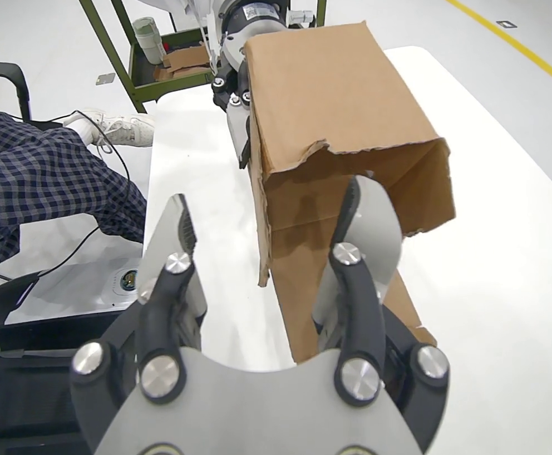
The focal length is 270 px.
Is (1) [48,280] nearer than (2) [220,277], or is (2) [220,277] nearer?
(2) [220,277]

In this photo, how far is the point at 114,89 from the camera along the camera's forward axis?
4.514 feet

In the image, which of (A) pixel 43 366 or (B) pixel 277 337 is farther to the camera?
(A) pixel 43 366

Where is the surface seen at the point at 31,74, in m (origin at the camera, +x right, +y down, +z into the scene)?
(-1.599, -0.980, 1.491)

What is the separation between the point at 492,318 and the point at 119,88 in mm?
1813

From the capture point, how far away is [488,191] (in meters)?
0.369

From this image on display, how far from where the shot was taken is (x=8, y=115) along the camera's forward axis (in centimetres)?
55.7

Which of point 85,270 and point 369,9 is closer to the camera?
point 85,270

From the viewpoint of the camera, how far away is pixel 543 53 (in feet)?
4.723

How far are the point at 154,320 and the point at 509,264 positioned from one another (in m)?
0.407

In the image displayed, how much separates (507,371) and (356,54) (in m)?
0.344

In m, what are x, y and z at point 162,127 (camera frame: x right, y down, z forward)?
(-0.220, -0.188, 0.480)

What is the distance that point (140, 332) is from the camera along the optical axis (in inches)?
2.77

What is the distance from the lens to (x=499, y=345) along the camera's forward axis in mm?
287

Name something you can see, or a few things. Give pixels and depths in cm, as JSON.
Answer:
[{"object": "carton", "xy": [336, 95], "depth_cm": 12.1}]

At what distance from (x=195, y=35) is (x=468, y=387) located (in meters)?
1.200

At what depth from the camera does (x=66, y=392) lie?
554mm

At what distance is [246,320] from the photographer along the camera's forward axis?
1.067 feet
